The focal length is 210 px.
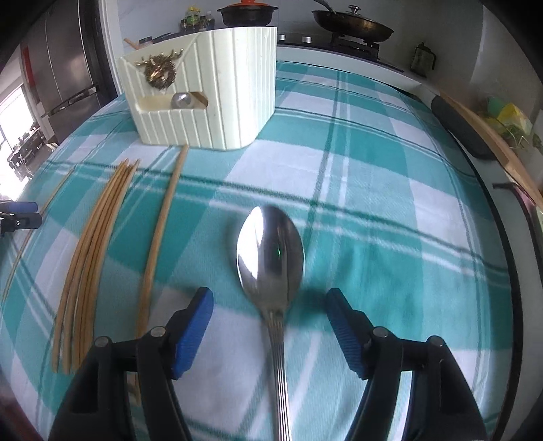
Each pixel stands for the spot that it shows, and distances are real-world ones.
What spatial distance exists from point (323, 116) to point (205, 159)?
0.175 m

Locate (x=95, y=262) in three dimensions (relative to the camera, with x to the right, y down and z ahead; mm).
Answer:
(-140, 23, 126)

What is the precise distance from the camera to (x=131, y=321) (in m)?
0.109

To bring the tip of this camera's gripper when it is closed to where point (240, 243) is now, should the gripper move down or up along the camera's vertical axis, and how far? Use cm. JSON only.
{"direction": "up", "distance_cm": 3.1}

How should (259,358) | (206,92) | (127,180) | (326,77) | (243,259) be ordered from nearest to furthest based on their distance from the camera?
(259,358) → (243,259) → (206,92) → (127,180) → (326,77)

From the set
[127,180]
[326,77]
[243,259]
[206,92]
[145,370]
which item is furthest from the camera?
[326,77]

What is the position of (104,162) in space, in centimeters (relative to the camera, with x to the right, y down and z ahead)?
(-22.2, -9.8, 20.5)

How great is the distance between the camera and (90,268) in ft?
0.402

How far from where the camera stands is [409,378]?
0.286ft

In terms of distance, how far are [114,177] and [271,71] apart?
214mm

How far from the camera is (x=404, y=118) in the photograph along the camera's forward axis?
0.283 metres

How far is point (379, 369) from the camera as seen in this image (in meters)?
0.051

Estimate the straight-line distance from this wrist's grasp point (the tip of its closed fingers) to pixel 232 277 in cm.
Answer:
2.5

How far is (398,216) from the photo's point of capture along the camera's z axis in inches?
6.14

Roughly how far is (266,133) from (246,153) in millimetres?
46

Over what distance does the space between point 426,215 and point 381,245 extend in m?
0.075

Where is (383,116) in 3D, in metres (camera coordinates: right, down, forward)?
(0.198, -0.202, 0.274)

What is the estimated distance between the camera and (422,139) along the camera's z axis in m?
0.244

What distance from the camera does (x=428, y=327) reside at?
10.4 cm

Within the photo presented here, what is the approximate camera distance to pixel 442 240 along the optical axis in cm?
14.3

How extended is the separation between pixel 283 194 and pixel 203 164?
0.087m

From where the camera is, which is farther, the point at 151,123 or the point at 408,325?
the point at 151,123

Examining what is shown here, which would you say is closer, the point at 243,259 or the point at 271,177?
the point at 243,259

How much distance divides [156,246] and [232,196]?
0.235 ft

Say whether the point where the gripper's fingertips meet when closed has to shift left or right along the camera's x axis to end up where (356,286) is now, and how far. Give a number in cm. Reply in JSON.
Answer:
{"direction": "right", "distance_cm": 5.7}

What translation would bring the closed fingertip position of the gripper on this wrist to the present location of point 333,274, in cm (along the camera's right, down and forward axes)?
(4.2, -1.0, 0.1)

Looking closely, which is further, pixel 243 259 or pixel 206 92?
pixel 206 92
